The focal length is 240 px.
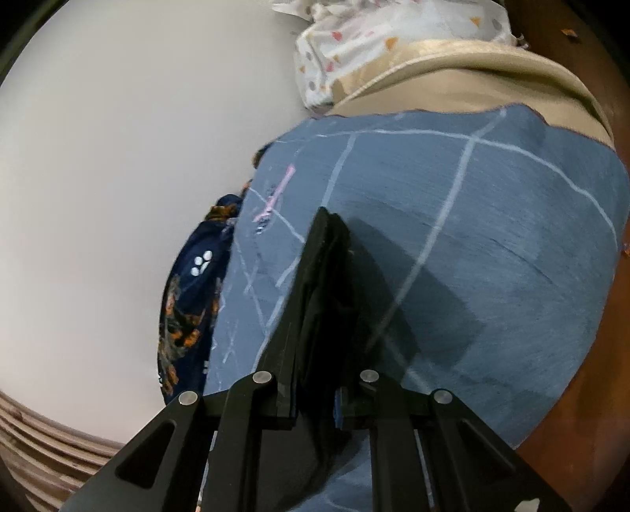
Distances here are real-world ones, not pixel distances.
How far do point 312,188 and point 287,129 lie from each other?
0.508 m

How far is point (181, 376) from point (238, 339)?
391mm

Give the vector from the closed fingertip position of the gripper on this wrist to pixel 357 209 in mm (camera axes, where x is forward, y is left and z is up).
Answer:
(55, -33, 83)

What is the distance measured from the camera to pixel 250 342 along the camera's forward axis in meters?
0.333

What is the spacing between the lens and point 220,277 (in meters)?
0.587

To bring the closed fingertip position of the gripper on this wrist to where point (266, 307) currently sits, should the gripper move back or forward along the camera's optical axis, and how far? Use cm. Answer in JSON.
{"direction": "forward", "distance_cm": 17.2}

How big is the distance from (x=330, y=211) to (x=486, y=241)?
145mm

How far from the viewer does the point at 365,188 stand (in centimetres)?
17.9

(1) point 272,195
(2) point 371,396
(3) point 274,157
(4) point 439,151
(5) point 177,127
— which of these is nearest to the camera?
(2) point 371,396

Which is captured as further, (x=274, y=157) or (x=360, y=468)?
(x=274, y=157)

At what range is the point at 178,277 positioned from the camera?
0.607 m

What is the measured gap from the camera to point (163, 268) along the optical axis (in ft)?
2.123

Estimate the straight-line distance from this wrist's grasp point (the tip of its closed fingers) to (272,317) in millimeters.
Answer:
161

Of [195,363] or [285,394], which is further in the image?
[195,363]

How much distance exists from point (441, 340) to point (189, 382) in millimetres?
726

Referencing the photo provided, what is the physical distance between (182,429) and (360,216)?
0.561ft

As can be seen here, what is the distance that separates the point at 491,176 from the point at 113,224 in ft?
2.695

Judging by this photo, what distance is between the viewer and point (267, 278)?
31.9 cm

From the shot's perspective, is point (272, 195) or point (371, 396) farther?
point (272, 195)

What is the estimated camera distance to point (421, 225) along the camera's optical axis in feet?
0.423

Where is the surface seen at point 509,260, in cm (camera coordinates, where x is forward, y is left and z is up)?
(8.1, -8.5, 0.4)

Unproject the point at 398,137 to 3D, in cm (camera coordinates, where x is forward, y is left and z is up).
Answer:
(15.7, -6.4, 9.9)

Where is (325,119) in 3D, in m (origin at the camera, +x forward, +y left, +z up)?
(0.352, -0.019, 0.247)

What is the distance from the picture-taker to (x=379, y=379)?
0.075 m

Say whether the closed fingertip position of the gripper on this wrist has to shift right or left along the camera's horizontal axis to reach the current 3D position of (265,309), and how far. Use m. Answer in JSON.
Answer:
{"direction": "left", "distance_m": 0.061}

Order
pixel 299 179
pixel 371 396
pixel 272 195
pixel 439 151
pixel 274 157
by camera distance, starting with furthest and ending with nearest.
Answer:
1. pixel 274 157
2. pixel 272 195
3. pixel 299 179
4. pixel 439 151
5. pixel 371 396

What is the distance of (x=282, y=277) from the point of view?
0.279 m
